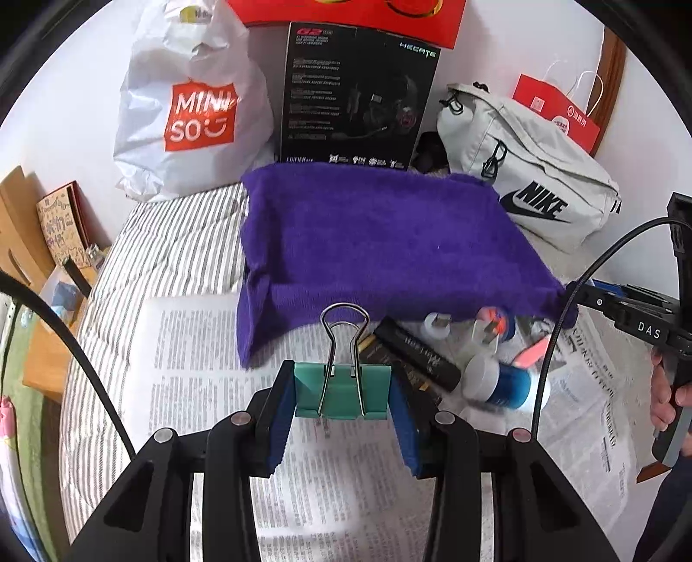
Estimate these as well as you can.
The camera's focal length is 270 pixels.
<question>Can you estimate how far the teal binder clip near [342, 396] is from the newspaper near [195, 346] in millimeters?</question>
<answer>139</answer>
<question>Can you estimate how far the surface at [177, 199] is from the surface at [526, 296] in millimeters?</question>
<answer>446</answer>
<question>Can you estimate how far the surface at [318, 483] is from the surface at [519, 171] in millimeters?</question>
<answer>452</answer>
